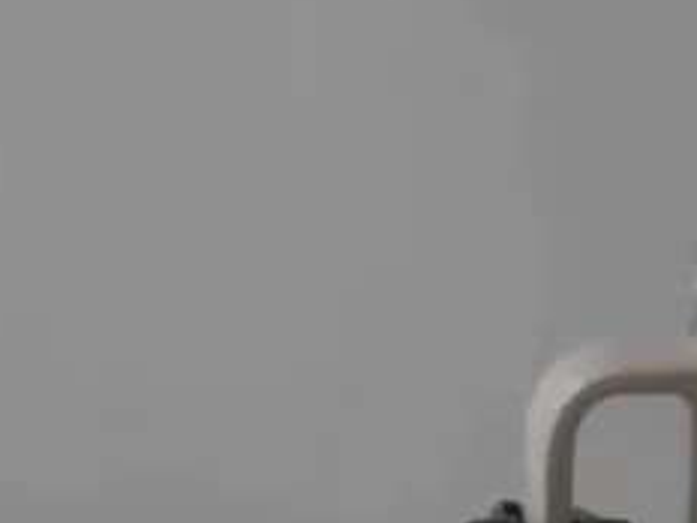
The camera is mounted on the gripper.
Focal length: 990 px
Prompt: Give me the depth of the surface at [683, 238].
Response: Approx. 0.576 metres.

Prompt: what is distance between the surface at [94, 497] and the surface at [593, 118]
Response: Approx. 0.456 metres.

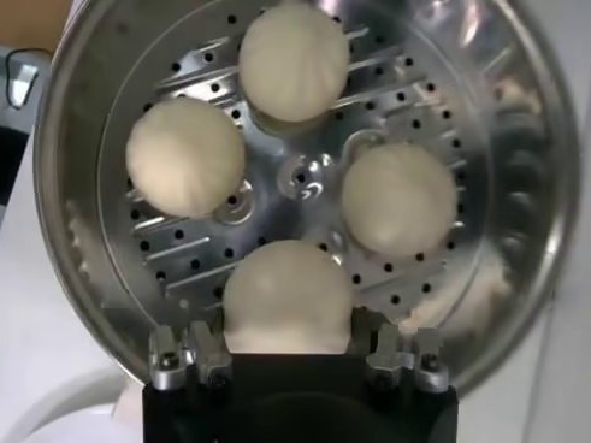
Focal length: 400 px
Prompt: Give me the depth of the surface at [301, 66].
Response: Approx. 0.239 metres.

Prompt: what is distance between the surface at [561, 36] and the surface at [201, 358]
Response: Approx. 0.551 metres.

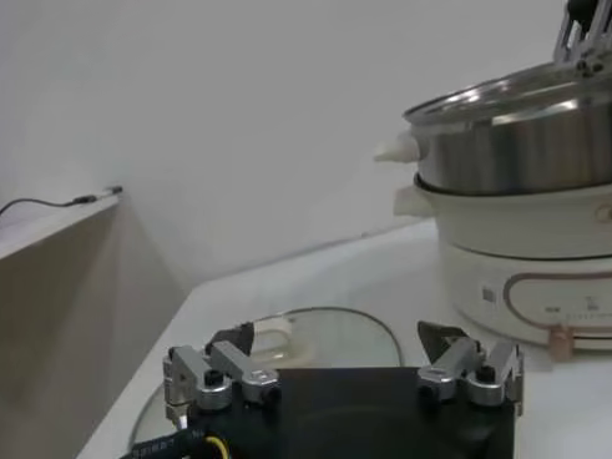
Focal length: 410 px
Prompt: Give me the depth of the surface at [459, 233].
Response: Approx. 0.374 metres.

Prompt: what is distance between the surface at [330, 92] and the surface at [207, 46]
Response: Approx. 0.220 metres.

